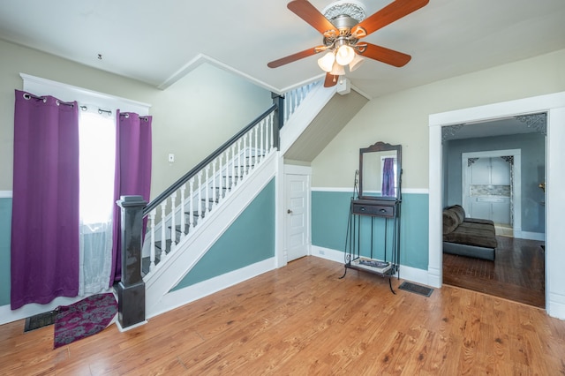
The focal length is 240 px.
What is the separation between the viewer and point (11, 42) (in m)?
2.32

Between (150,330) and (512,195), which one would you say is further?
(512,195)

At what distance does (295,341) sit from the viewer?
2.06 meters

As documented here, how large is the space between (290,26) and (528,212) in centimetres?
726

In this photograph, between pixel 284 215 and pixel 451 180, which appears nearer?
pixel 284 215

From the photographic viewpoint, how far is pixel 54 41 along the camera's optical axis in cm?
230

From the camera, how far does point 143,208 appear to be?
234cm

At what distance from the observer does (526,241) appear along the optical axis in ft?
18.1

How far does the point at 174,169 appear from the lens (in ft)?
11.5

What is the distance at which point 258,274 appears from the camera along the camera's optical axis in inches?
138

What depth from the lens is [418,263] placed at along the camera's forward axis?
330 cm

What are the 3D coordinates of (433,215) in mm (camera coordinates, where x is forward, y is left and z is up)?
(3148, -2014, -370)

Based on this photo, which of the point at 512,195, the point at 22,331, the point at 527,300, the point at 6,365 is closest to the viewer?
the point at 6,365

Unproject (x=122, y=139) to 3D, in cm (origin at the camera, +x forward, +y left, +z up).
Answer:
(294, 199, 61)

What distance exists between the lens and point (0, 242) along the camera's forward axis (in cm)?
225

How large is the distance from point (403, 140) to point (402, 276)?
77.9 inches

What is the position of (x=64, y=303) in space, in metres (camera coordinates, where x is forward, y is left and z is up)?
(2.61, 2.40, -1.27)

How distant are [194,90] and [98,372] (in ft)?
11.6

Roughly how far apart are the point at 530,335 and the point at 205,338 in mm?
2883

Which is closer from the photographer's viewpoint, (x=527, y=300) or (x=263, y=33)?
(x=263, y=33)

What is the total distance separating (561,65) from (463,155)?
199 inches

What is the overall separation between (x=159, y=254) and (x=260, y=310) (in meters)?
1.38

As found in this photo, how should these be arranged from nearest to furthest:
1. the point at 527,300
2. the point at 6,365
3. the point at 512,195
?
the point at 6,365
the point at 527,300
the point at 512,195
